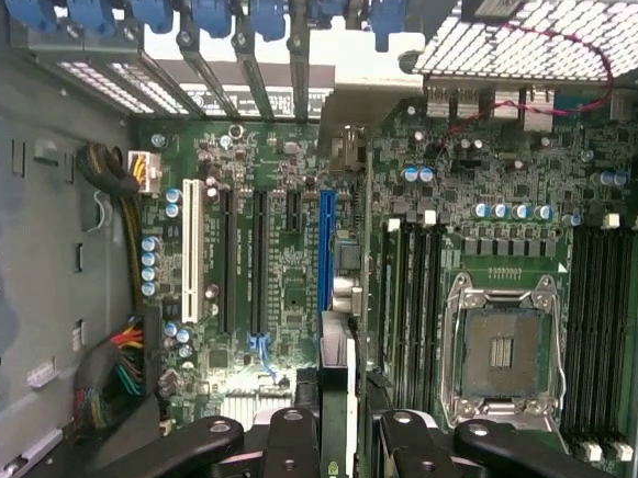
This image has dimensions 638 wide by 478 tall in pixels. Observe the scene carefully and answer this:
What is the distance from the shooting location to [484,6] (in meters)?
0.13

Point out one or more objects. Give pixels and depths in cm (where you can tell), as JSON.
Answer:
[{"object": "motherboard", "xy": [289, 266], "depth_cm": 27.3}, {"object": "gpu", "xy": [336, 364]}]

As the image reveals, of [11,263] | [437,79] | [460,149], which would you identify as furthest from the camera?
[460,149]

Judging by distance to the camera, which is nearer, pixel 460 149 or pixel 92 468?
pixel 92 468

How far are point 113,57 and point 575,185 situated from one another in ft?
0.88

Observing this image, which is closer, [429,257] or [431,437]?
[431,437]

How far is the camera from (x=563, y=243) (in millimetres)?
278

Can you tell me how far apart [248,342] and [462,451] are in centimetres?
19.2

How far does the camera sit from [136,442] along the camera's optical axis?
0.22m

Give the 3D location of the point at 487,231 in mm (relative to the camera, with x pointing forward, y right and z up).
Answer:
(275, 107, 4)

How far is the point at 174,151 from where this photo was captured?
0.27 m

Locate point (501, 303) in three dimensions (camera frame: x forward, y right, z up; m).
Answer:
(0.276, 0.117, -0.041)

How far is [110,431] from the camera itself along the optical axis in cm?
20.2

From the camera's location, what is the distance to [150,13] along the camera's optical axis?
148 mm

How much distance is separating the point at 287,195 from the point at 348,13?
12.5 centimetres

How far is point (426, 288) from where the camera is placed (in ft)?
0.90

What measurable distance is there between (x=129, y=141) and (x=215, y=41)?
0.13 m

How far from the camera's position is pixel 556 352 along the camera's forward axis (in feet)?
0.91
